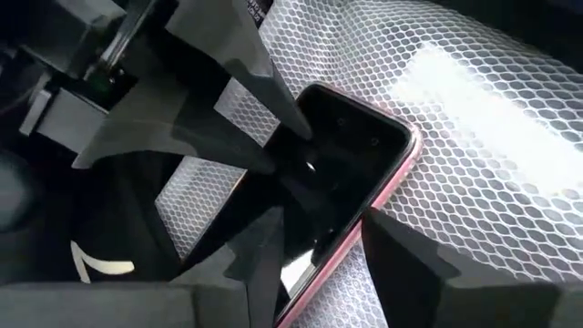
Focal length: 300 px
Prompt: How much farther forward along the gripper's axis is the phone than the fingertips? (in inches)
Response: 0.7 in

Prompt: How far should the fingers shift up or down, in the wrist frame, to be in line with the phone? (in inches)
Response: 0.4 in up

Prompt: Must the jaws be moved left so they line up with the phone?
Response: nope

